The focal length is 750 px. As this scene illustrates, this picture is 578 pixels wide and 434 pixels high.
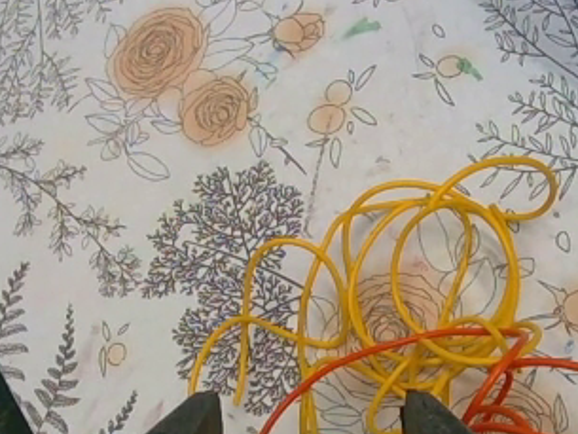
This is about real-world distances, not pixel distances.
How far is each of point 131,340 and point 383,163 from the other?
0.10 meters

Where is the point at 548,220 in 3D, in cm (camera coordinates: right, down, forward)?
(7.2, 0.1, 20.5)

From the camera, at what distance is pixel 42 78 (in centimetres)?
30.8

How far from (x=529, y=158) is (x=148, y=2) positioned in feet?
0.54

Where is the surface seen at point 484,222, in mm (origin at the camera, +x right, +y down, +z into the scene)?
(56, 2, 212)

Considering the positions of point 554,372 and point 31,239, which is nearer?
point 554,372

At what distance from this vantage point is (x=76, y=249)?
26.4 centimetres

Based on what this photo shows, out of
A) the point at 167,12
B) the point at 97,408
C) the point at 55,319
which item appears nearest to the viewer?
the point at 97,408

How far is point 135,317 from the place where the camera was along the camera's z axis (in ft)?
0.80

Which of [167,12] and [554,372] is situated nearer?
[554,372]

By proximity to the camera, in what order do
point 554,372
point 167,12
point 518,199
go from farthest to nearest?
1. point 167,12
2. point 518,199
3. point 554,372

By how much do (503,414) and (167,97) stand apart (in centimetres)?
16.4

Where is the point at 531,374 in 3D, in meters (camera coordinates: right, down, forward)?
(0.064, 0.041, 0.189)

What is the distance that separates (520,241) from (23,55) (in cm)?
21.8

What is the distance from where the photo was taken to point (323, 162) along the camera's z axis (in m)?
0.24

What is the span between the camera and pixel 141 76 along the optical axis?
0.29m

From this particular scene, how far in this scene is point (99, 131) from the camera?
0.28 metres

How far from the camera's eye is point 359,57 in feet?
0.83

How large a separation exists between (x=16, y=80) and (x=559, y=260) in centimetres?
22.6

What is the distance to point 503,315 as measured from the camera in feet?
0.63

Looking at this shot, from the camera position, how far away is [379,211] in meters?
0.23

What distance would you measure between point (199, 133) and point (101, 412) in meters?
0.10

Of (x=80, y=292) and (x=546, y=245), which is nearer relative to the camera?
(x=546, y=245)
